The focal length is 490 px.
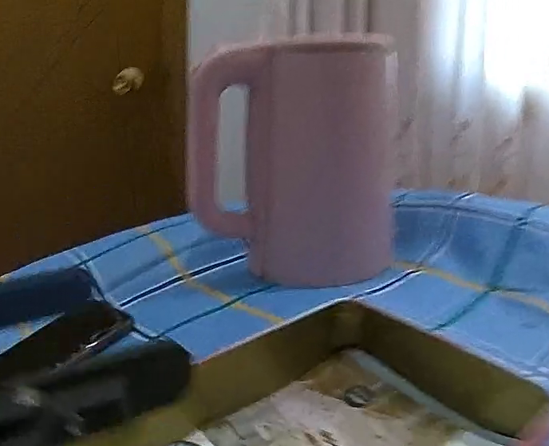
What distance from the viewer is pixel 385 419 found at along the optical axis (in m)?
0.245

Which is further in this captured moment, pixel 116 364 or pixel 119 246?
pixel 119 246

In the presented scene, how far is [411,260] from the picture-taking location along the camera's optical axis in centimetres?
45.3

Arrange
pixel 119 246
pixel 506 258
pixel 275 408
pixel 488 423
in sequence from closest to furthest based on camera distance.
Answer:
pixel 488 423 → pixel 275 408 → pixel 506 258 → pixel 119 246

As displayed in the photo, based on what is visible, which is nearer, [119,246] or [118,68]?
[119,246]

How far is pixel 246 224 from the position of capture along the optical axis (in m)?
0.439

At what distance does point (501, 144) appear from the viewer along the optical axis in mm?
1079

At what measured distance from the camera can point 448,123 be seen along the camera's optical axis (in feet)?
3.401

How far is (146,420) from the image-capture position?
229 millimetres

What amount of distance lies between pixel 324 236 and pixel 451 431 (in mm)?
216

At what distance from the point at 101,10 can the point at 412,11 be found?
652 millimetres

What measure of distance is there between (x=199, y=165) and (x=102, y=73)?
0.743 m

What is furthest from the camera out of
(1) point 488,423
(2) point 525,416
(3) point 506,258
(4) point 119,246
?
(4) point 119,246

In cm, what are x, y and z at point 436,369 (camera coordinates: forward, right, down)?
(24.7, 8.7, 7.9)

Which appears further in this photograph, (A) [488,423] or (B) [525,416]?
(A) [488,423]

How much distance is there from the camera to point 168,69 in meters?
1.057

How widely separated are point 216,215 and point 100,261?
132 millimetres

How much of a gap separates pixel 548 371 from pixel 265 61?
0.317m

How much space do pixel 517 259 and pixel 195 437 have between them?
300 mm

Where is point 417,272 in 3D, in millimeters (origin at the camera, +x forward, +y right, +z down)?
(428, 129, 44)

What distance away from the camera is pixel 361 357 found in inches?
11.53

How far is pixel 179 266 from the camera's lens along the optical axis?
0.469m

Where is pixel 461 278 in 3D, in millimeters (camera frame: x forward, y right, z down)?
(406, 163, 46)
